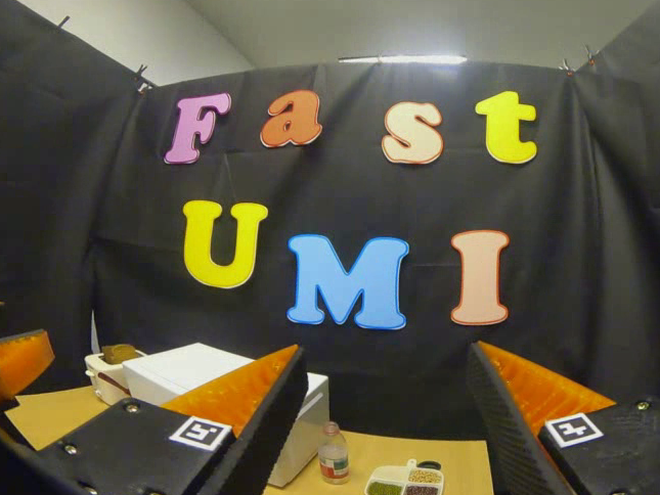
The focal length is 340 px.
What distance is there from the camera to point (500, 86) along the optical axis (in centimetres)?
85.6

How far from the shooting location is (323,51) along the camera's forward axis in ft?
8.009

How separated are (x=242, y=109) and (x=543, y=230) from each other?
1.111 meters

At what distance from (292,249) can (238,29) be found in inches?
100.62

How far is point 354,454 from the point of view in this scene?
659mm

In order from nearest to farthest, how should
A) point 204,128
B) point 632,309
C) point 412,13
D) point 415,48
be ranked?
point 632,309
point 204,128
point 412,13
point 415,48

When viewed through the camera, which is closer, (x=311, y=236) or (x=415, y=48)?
(x=311, y=236)

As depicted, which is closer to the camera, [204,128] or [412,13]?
[204,128]

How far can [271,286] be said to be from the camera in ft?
3.137

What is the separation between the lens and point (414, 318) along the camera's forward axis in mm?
830

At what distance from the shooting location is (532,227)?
769mm

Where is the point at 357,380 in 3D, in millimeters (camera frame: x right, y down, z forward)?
(62, 427, 846)

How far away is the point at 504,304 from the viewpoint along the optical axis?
766 mm

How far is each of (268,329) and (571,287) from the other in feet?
2.858

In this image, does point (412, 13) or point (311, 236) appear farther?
point (412, 13)

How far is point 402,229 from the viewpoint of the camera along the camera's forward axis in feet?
2.866

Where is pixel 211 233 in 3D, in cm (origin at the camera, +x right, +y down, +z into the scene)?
(-39.5, -4.3, 103.2)

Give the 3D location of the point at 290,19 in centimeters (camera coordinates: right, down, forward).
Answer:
(-42.7, -204.9, 202.8)

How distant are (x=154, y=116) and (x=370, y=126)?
94.5 centimetres

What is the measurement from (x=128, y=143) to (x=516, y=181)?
147.5 centimetres

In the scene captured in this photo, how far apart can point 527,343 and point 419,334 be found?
302 millimetres

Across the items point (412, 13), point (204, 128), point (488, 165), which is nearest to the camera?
point (488, 165)

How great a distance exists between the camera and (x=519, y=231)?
0.779 meters
